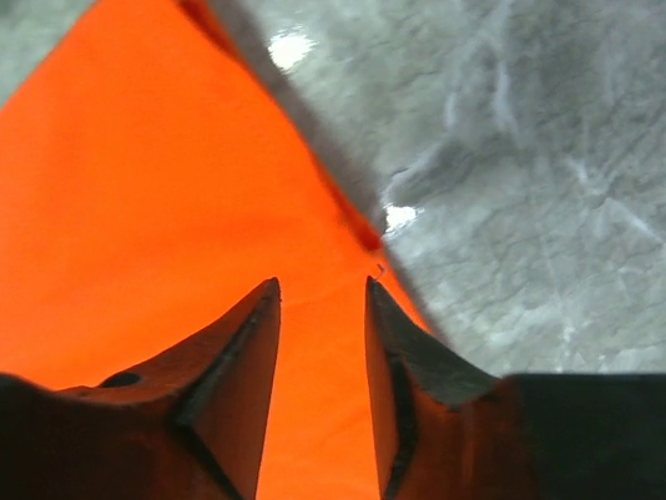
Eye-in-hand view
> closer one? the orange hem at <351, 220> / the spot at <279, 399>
the orange hem at <351, 220>
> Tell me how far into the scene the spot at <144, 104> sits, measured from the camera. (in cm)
17.0 cm
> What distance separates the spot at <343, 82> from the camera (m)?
0.157 m
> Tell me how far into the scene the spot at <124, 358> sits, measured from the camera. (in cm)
24.5 cm
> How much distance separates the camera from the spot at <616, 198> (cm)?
15.7 cm
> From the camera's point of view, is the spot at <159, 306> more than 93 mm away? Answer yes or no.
yes
